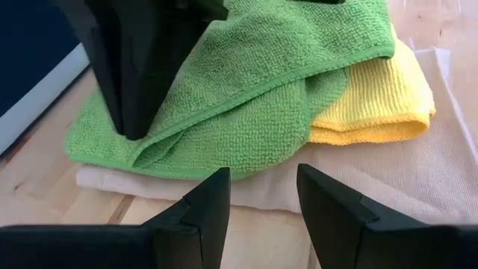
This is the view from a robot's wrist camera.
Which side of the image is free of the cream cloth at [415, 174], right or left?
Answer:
left
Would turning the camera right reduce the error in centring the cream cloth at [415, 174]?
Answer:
yes
